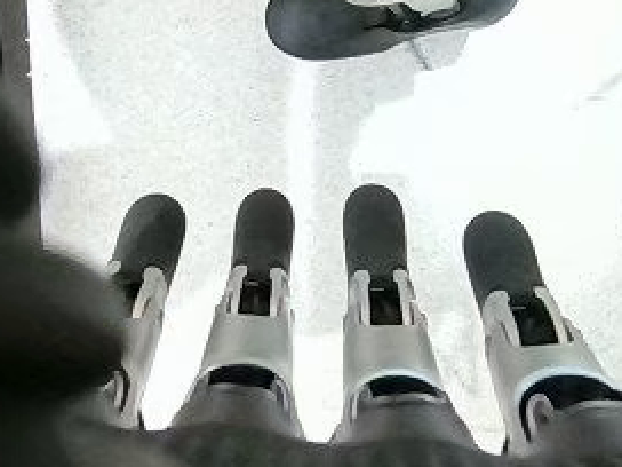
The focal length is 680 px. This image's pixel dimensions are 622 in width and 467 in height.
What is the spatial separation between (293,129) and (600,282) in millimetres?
263

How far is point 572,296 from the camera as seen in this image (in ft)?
1.758

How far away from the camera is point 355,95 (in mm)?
541

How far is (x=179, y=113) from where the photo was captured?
1.899ft

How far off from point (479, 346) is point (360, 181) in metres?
0.163

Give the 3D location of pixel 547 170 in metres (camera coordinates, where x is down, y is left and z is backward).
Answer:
(-0.047, -0.175, -0.520)

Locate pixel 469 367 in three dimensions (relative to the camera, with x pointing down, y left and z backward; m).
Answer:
(0.109, -0.129, -0.568)

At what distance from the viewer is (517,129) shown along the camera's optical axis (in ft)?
1.703

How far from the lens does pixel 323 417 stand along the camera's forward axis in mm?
606

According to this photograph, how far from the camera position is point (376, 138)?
1.785 feet

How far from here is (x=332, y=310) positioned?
1.912 feet

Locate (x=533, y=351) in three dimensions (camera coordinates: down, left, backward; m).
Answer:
(0.017, -0.032, -0.100)

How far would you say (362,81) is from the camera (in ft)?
1.765

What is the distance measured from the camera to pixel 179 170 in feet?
1.933
